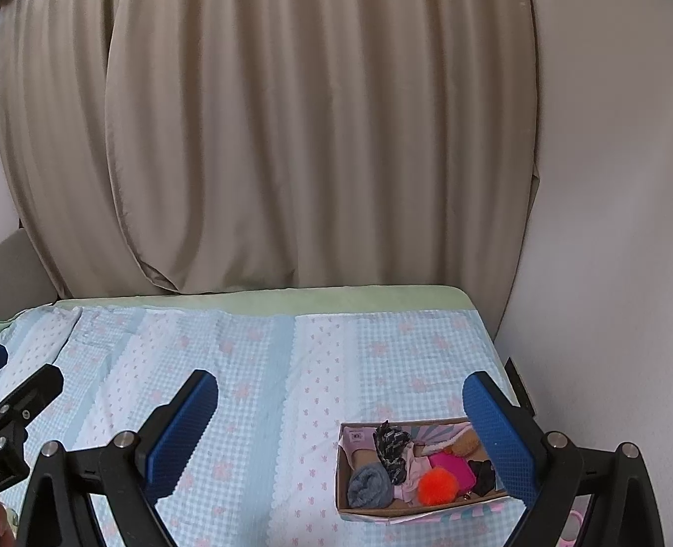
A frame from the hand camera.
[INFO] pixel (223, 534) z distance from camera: 40.9 centimeters.
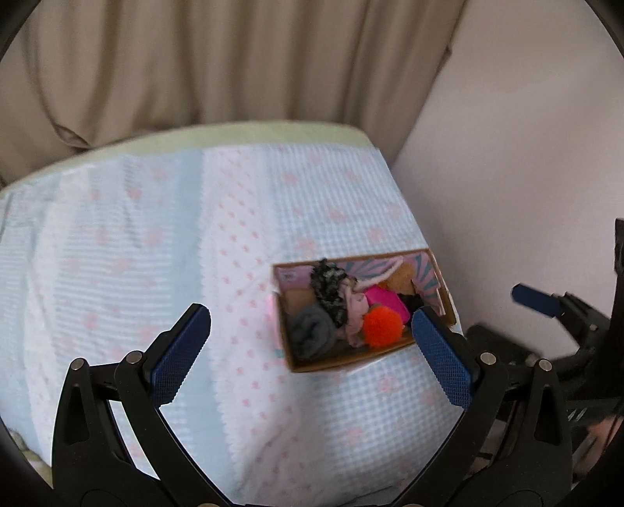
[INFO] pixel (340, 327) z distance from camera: 40.1 centimeters.
